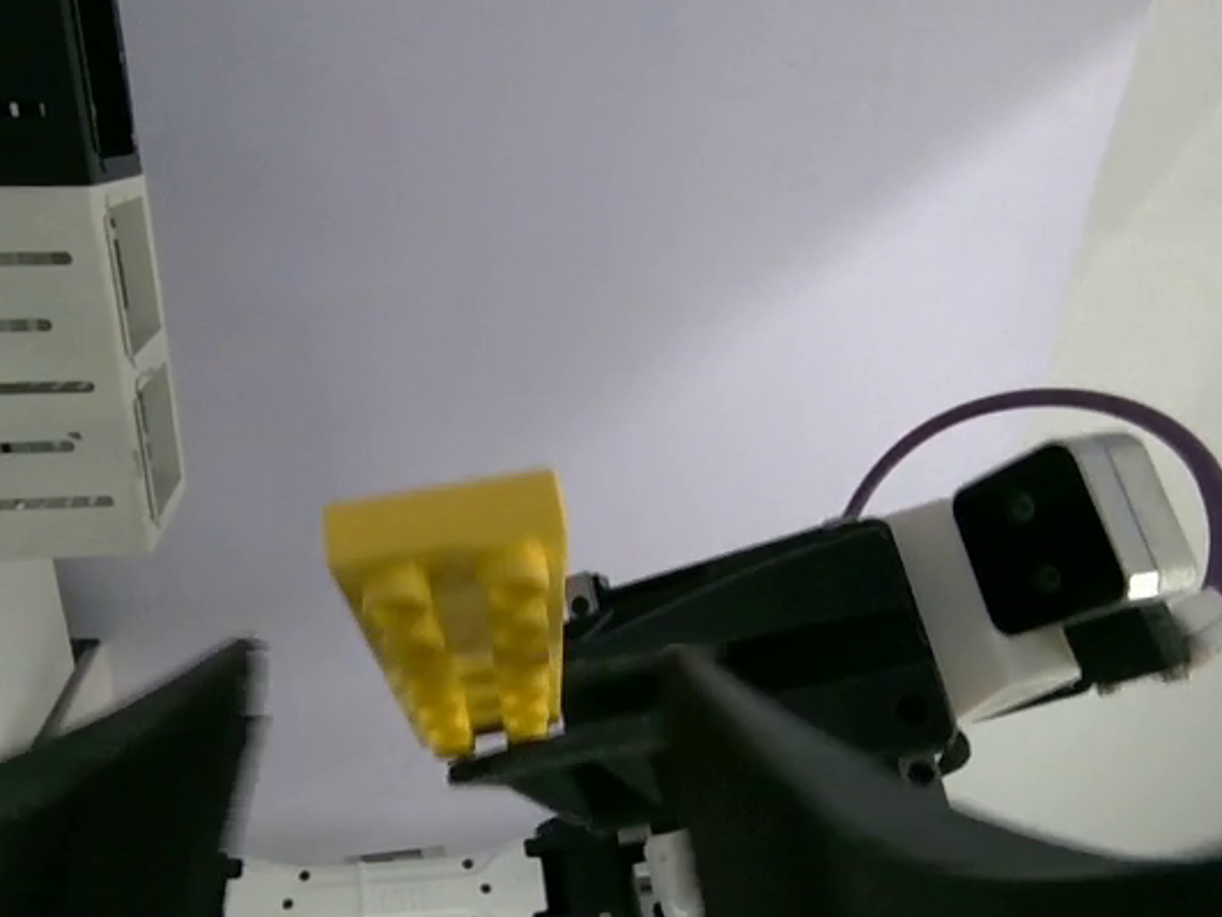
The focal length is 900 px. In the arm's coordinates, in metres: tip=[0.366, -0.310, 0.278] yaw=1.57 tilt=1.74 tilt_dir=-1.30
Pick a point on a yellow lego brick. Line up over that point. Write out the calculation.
Yellow lego brick: at (460, 598)
Spot straight below the gripper: (455, 654)
Offset right in the image ~ 0.014 m
Offset up in the image ~ -0.024 m (measured parallel to the ground, though from here the point appears above the landing spot)
Image right, in the arm's axes = (cos(yaw), sin(yaw)) = (cos(1.57), sin(1.57)) = (0.001, 1.000)
Image up, in the arm's axes = (-sin(yaw), cos(yaw)) = (-1.000, 0.001)
Move = offset right * image right + offset up * image up = 0.014 * (0.001, 1.000) + (-0.024) * (-1.000, 0.001) = (0.024, 0.014) m
Target = tip + move = (0.366, -0.310) + (0.024, 0.014) = (0.390, -0.296) m
Length of the move = sqrt(0.024**2 + 0.014**2) = 0.028 m
Already lined up (within 0.02 m)? 0.028 >= 0.02, so no
